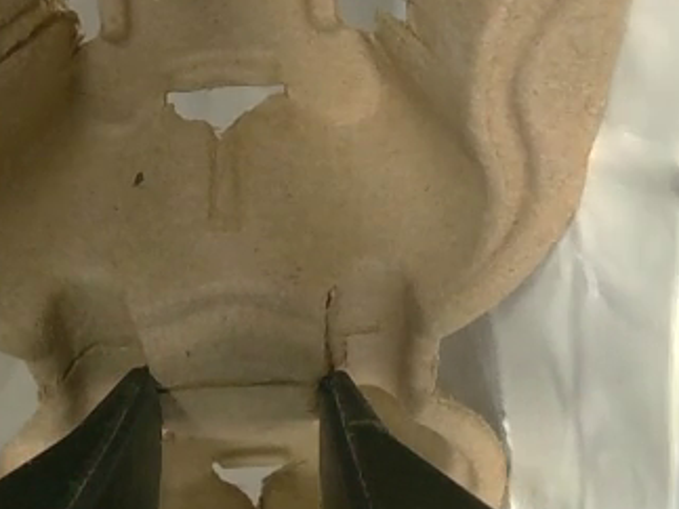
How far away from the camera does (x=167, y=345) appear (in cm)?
13.4

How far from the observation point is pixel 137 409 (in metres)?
0.118

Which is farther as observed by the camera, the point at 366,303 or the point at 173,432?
the point at 366,303

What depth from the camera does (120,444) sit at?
10.3 centimetres

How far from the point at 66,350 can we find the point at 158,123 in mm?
43

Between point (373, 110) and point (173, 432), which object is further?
point (373, 110)

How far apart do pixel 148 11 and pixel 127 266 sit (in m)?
0.043

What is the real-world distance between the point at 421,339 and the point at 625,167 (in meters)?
0.219

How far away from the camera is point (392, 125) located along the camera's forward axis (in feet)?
0.464

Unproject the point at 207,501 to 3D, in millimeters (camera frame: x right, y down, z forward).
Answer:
(-26, 49, 159)

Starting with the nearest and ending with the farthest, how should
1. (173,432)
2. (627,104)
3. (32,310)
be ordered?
(173,432) → (32,310) → (627,104)

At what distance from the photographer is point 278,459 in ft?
0.524

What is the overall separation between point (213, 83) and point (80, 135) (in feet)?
0.081

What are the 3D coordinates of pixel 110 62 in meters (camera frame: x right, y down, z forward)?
(-0.039, -0.033, 0.140)

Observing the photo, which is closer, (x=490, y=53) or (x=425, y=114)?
(x=490, y=53)

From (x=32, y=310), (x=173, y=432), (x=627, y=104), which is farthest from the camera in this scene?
(x=627, y=104)

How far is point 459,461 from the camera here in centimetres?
15.1

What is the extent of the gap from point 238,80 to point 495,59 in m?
0.050

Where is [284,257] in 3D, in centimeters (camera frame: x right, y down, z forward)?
(-0.9, 0.1, 13.6)

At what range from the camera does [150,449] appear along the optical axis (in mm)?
102

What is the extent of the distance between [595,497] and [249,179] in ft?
0.960

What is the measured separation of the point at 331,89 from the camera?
144 mm

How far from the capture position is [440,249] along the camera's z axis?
0.133 m
